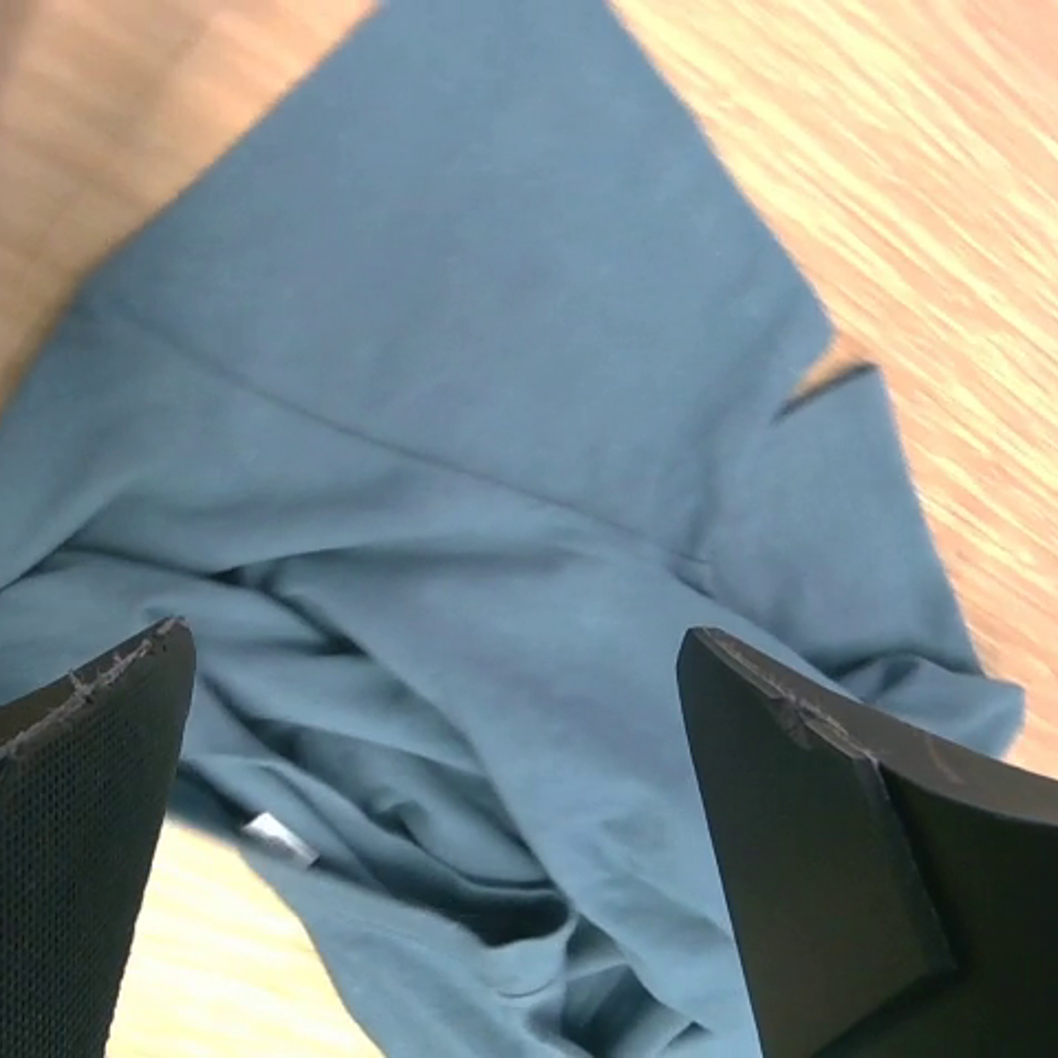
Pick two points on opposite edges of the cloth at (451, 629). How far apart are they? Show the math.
Physical span ≈ 28.9 cm
Opposite edges: (258, 868), (770, 239)
Span in pixels = √((770 - 258)² + (868 - 239)²) = 811 px
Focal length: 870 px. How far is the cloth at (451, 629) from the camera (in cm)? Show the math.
Depth = focal length × physical span / span in pixels = 870 × 28.9 / 811 = 31.0 cm
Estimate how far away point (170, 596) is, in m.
0.270
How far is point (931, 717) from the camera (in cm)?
34.3
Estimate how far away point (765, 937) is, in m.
0.111
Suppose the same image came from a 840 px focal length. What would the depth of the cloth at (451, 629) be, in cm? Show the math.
Depth = focal length × physical span / span in pixels = 840 × 28.9 / 811 = 29.9 cm
